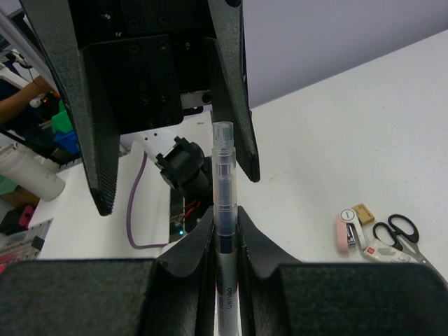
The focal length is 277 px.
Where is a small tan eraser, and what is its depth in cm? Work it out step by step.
Pixel: (362, 212)
Endpoints: (359, 203), (368, 223)
Span in the image = sqrt((368 - 359)^2 + (223 - 203)^2) = 22 px
Physical span ≈ 3.5 cm
Distance from the camera = focal length * physical span / span in the image = 277 * 3.5 / 22 = 44.1 cm
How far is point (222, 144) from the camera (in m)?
0.104
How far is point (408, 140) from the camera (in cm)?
51.3
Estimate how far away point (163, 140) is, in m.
0.506
